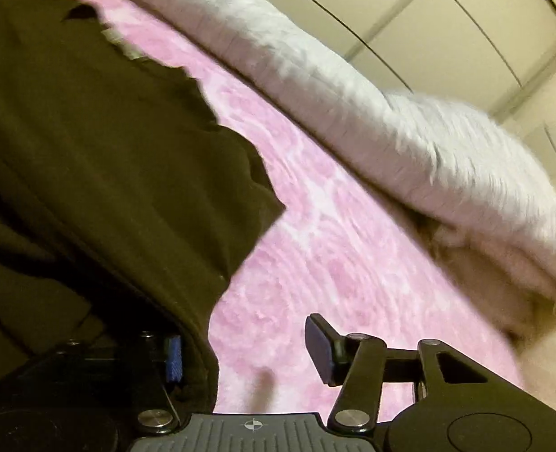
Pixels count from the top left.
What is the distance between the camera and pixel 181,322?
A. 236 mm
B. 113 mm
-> B. 113 mm
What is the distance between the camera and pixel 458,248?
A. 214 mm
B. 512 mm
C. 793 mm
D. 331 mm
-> B. 512 mm
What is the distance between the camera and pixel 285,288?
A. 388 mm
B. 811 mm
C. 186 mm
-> C. 186 mm
